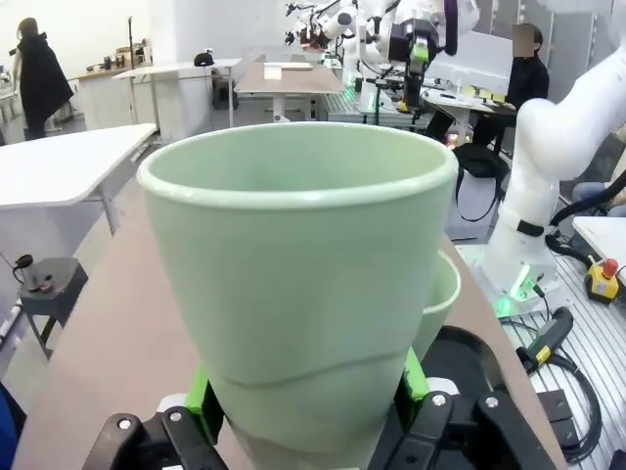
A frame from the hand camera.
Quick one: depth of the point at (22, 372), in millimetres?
1209 mm.

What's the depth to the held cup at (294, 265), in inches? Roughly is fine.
2 in.

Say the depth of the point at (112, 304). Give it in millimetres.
441 mm.

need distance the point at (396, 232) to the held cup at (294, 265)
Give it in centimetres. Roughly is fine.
2 cm.

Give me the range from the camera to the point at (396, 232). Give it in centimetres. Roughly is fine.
6 cm.

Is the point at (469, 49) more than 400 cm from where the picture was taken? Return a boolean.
False

